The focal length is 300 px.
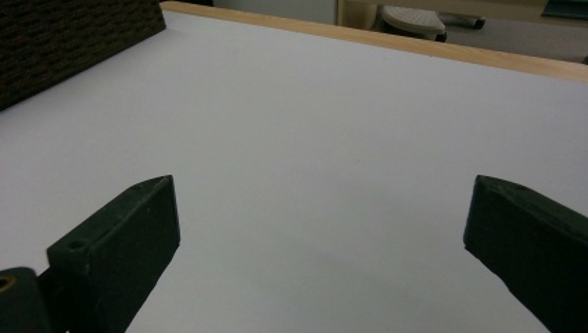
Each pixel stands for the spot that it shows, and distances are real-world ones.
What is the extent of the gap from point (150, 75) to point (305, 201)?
0.29m

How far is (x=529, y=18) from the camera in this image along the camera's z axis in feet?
3.60

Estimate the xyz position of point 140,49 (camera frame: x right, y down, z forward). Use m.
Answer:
(-0.231, -0.177, 0.454)

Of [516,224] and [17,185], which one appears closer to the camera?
[516,224]

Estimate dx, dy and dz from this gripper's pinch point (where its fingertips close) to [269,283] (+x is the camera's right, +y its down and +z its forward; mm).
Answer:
(-24, 68, 78)

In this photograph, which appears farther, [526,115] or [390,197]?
[526,115]

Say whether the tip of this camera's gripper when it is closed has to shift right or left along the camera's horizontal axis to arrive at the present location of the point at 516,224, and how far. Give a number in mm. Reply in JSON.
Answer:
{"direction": "right", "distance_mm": 47}

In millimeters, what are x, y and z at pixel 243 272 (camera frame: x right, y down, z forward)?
(-33, 70, 196)

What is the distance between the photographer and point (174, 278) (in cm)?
19.7

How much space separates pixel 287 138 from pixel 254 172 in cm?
5.2

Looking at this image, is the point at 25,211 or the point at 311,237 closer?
the point at 311,237

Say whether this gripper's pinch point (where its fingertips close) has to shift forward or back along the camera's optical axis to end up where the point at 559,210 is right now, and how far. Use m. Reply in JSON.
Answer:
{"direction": "back", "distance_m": 0.042}

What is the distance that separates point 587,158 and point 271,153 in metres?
0.26

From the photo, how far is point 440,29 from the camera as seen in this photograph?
159.6 cm

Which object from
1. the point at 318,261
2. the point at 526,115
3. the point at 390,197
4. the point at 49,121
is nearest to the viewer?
the point at 318,261

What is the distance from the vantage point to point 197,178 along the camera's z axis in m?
0.26

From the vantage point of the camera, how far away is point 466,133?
0.28 metres

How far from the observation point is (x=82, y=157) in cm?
28.8

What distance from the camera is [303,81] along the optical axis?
35.9cm

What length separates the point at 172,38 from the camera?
0.47 m

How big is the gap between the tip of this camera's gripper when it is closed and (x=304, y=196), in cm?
12.7

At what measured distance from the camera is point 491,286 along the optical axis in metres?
0.18

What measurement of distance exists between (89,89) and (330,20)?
1304 mm

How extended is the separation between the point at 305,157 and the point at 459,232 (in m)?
0.13

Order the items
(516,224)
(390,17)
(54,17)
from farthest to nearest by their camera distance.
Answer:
(390,17), (54,17), (516,224)

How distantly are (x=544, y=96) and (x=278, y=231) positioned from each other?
309 mm

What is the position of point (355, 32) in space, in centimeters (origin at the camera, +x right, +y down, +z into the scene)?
(10.1, -21.6, 48.7)
